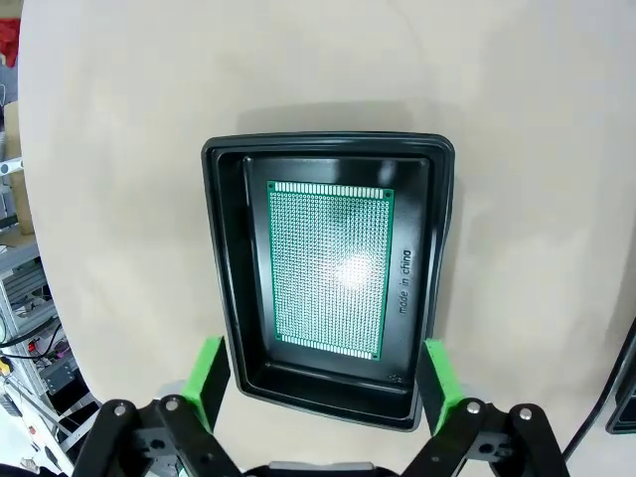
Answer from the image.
> Depth reading at the point at <496, 207> in millimeters? Roughly is fine.
183 mm
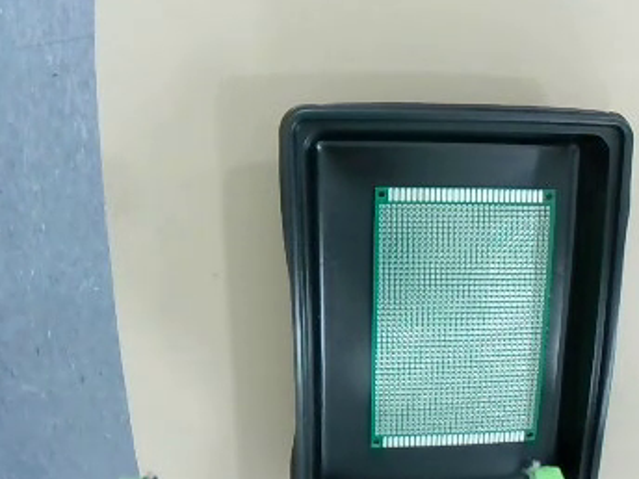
> Depth reading at the point at <522, 381> in millimeters? Roughly is fine.
293 mm
